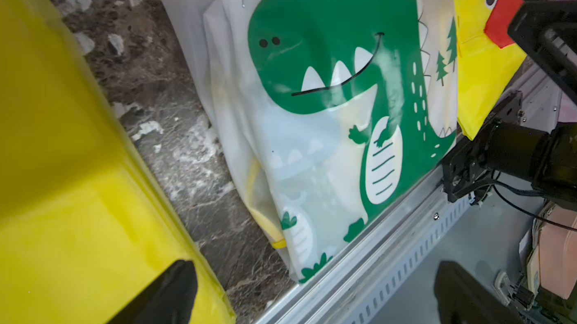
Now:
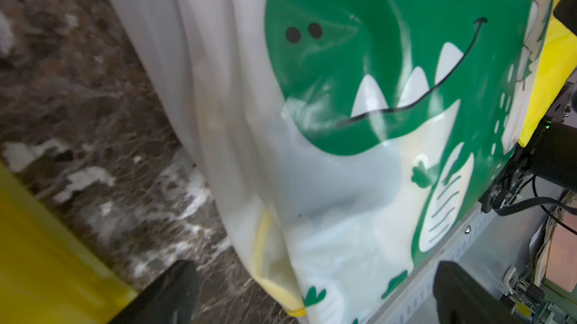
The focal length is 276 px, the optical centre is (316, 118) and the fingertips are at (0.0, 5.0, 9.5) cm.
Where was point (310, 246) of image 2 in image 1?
[282, 178]
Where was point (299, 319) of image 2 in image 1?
[281, 254]
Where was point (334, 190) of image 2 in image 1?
[295, 136]
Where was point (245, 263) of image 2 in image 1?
[241, 196]
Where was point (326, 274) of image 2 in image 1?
[296, 204]
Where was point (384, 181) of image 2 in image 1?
[329, 135]
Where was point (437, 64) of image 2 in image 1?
[354, 60]
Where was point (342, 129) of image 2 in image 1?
[295, 97]
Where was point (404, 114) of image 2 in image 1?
[336, 91]
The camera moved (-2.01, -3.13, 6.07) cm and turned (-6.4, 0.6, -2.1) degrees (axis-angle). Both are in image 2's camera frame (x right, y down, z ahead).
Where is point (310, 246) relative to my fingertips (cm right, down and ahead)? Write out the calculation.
In image 1: (282, 178)
Lens distortion: small
Corrected for the turn = (282, 178) rotated by (6.4, -0.6, 2.1) degrees = (278, 145)
Disparity in y = 145 - 246 = -101 px
Pixels from centre = 145 - 118 = 27 px
Depth = (focal length * move down - pixels from centre * move ahead) / disparity = (276 * (-3.13) - 27 * 6.07) / (-101) = (-863.88 - 163.89) / (-101) = -1027.77 / (-101) = 10.2 cm
Right of the camera: about -0.2 cm
Down from the camera: about 4.4 cm
Offset = (right, down, depth) - fingertips = (-0.2, 4.4, 10.2) - (0.0, 5.0, 9.5) = (-0.2, -0.6, 0.7) cm
Between the fingers? maybe
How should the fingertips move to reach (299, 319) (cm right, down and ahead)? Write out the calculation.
In image 1: (281, 254)
Lens distortion: small
Corrected for the turn = (281, 254) rotated by (6.4, -0.6, 2.1) degrees = (276, 216)
Disparity in y = 216 - 319 = -103 px
Pixels from centre = 216 - 118 = 98 px
Depth = (focal length * move down - pixels from centre * move ahead) / disparity = (276 * (-3.13) - 98 * 6.07) / (-103) = (-863.88 - 594.86) / (-103) = -1458.74 / (-103) = 14.2 cm
Right of the camera: about -0.8 cm
Down from the camera: about 9.7 cm
Offset = (right, down, depth) - fingertips = (-0.8, 9.7, 14.2) - (0.0, 5.0, 9.5) = (-0.8, 4.7, 4.7) cm
Between the fingers? no
